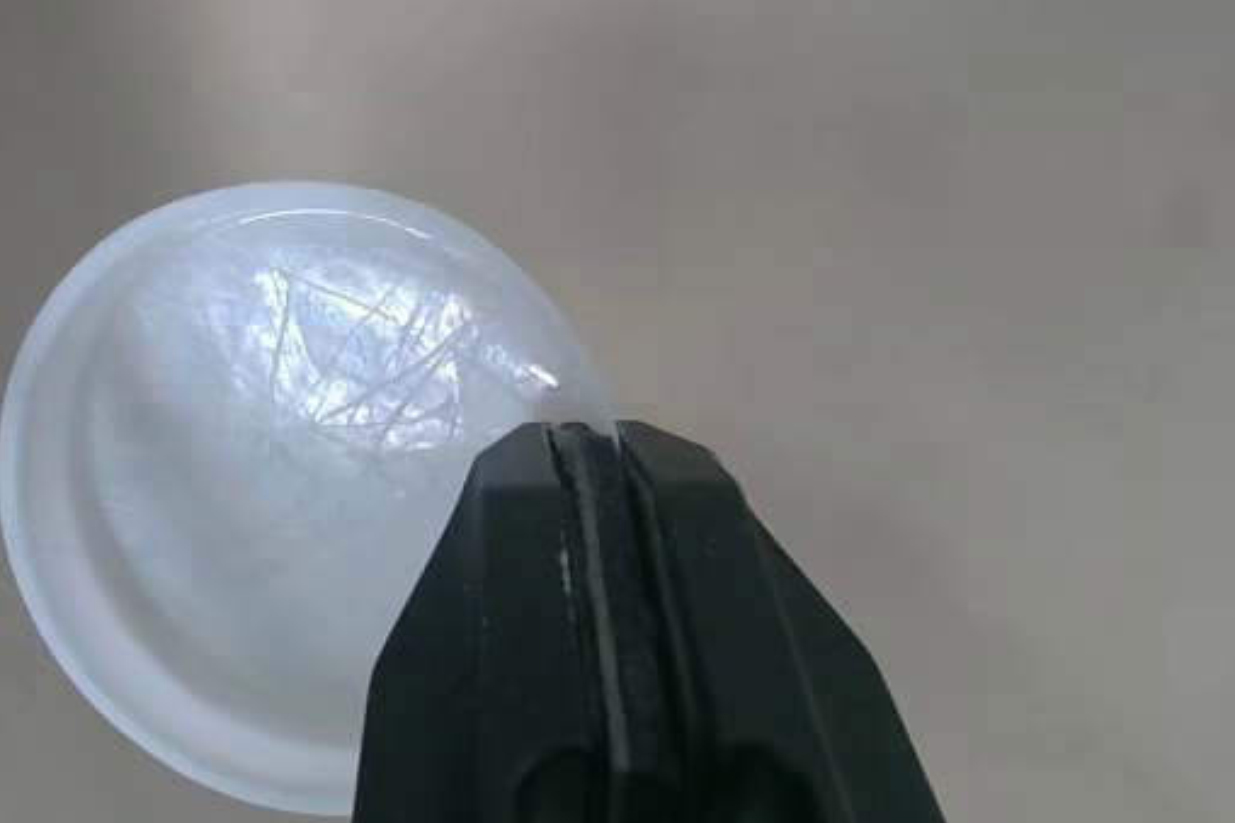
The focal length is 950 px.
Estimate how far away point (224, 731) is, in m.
0.103
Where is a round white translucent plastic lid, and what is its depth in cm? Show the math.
Pixel: (255, 394)
Endpoints: (95, 706), (434, 211)
Apparent size = sqrt((434 - 95)^2 + (706 - 211)^2) = 600 px
Real size: about 6.5 cm
Distance from the camera = focal length * real size / apparent size = 950 * 6.5 / 600 = 10.3 cm
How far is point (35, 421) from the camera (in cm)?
10.5
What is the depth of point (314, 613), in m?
0.105
